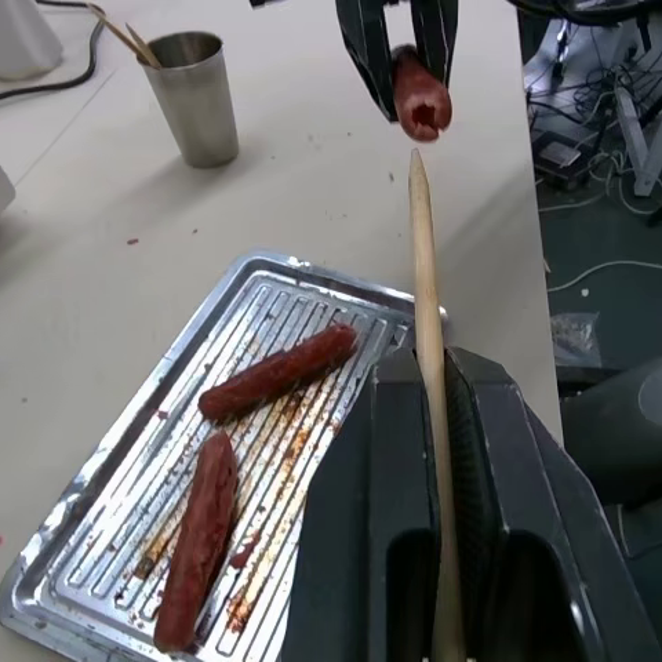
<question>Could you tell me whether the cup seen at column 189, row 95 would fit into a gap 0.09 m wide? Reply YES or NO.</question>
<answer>YES.</answer>
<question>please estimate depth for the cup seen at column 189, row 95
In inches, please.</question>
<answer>15.3 in.</answer>
